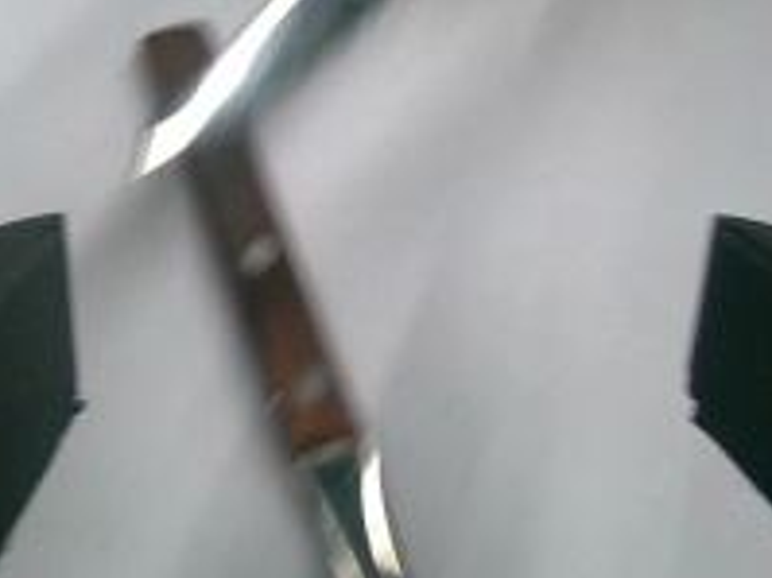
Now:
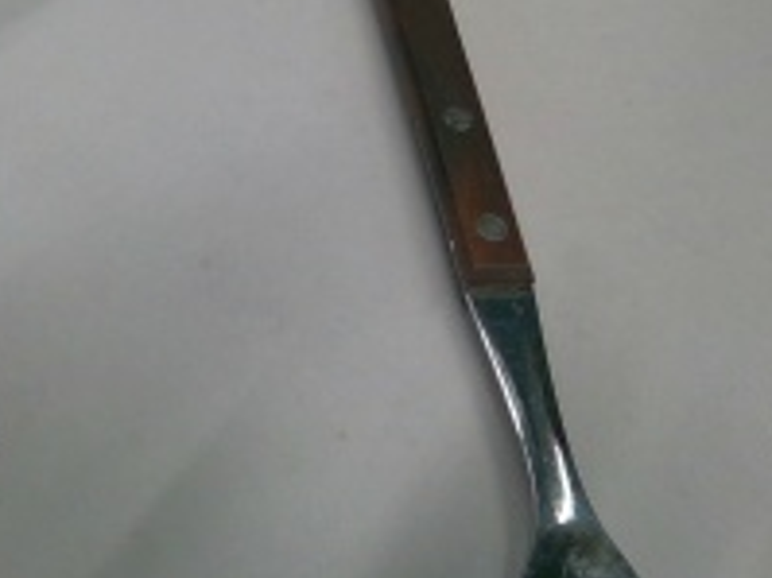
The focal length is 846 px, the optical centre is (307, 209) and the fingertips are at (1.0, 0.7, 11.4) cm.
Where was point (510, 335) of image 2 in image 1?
[344, 503]
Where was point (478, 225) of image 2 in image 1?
[299, 382]
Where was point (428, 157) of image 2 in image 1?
[238, 300]
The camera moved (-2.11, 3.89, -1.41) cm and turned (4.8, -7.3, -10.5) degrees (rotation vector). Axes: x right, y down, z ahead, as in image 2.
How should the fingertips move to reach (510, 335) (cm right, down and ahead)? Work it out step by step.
Match in image 1: (344, 503)
Lens distortion: small
Corrected for the turn = (344, 503) rotated by (-4.8, 7.3, 10.5) degrees = (392, 600)
Disparity in y = 600 - 335 = 265 px
Pixels from centre = 600 - 209 = 391 px
Depth = (focal length * move down - pixels from centre * move ahead) / disparity = (846 * 3.89 - 391 * (-1.41)) / 265 = (3290.94 - (-551.31)) / 265 = 3842.25 / 265 = 14.5 cm
Right of the camera = (x - centre x) * depth / focal length = (510 - 307) * 14.5 / 846 = 3.5 cm
Down from the camera = (y - centre y) * depth / focal length = (335 - 209) * 14.5 / 846 = 2.2 cm
Offset = (right, down, depth) - fingertips = (3.5, 2.2, 14.5) - (1.0, 0.7, 11.4) = (2.5, 1.5, 3.1) cm
If I closed now, would that point be between the fingertips? no
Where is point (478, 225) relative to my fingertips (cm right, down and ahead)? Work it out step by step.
Match in image 1: (299, 382)
Lens distortion: small
Corrected for the turn = (299, 382) rotated by (-4.8, 7.3, 10.5) degrees = (369, 463)
Disparity in y = 463 - 225 = 238 px
Pixels from centre = 463 - 209 = 254 px
Depth = (focal length * move down - pixels from centre * move ahead) / disparity = (846 * 3.89 - 254 * (-1.41)) / 238 = (3290.94 - (-358.14)) / 238 = 3649.08 / 238 = 15.3 cm
Right of the camera = (x - centre x) * depth / focal length = (478 - 307) * 15.3 / 846 = 3.1 cm
Down from the camera = (y - centre y) * depth / focal length = (225 - 209) * 15.3 / 846 = 0.3 cm
Offset = (right, down, depth) - fingertips = (3.1, 0.3, 15.3) - (1.0, 0.7, 11.4) = (2.1, -0.4, 3.9) cm
If I closed now, would that point be between the fingertips? no
